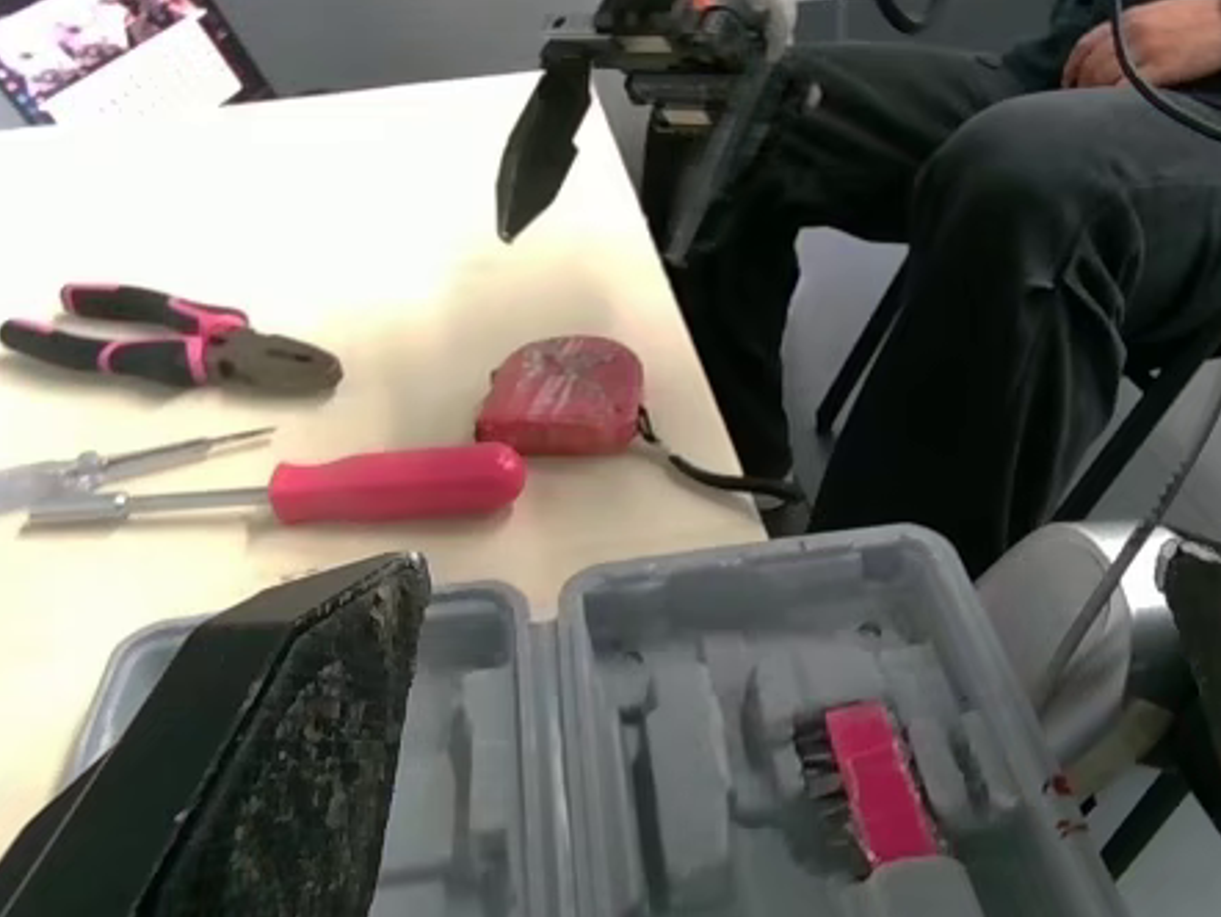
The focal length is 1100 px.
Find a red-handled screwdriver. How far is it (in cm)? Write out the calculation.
Pixel: (476, 476)
Endpoints: (29, 523), (526, 473)
Apparent size = √((526 - 29)² + (523 - 473)²) = 500 px
True size ≈ 17.0 cm
Depth = focal length × true size / apparent size = 1100 × 17.0 / 500 = 37.4 cm
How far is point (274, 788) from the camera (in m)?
0.068
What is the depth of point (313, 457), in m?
0.392
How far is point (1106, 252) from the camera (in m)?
0.758
